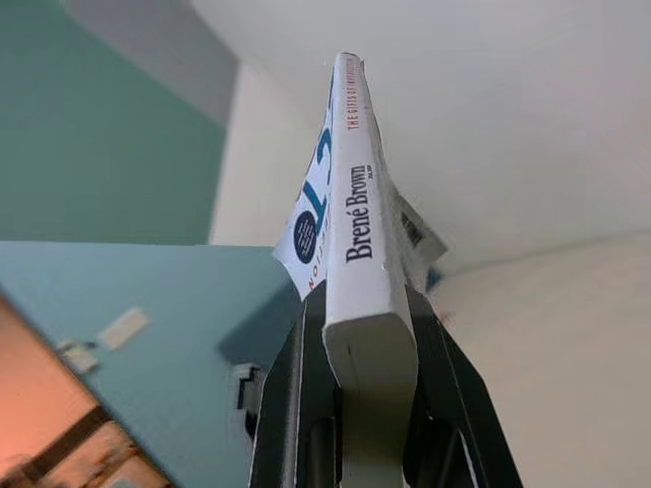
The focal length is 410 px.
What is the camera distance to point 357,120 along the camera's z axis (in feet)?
0.432

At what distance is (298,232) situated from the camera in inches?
8.06

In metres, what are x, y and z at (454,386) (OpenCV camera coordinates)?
(0.021, 0.024, 0.067)

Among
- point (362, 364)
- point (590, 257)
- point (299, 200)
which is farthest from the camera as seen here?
point (590, 257)

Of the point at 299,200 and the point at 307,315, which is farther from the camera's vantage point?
the point at 299,200

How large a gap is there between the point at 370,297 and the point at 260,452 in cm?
2.8

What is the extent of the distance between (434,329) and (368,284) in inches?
0.88

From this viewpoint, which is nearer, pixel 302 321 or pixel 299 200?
pixel 302 321

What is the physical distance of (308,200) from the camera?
19.2 centimetres

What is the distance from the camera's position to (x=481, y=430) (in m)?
0.061

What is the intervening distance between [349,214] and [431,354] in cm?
3.1

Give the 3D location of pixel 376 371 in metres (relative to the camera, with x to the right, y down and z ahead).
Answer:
(0.008, 0.021, 0.066)

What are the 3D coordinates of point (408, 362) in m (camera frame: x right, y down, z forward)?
(0.013, 0.019, 0.065)

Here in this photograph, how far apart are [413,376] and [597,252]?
3.530 ft

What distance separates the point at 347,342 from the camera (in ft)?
0.208

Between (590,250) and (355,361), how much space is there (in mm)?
1106

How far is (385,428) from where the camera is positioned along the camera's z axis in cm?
7.2

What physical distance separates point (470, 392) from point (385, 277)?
0.078 ft

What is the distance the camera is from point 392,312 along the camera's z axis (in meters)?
0.061

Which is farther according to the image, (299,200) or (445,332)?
(299,200)

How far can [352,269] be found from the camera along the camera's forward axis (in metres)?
0.069

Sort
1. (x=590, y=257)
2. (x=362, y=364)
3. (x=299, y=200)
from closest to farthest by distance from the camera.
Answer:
(x=362, y=364)
(x=299, y=200)
(x=590, y=257)

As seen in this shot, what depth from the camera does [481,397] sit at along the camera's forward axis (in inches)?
2.64
